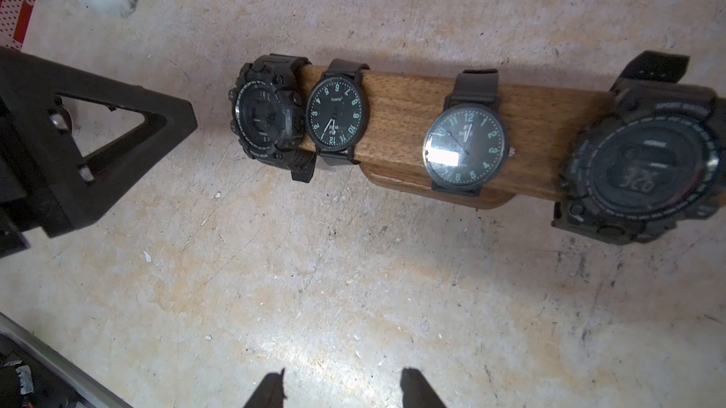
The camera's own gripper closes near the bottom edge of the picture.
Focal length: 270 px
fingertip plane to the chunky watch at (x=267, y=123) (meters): 0.123
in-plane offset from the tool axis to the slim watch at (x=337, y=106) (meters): 0.002 to the left, 0.081 up
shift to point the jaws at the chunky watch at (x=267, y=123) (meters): 0.047 to the left, 0.071 up
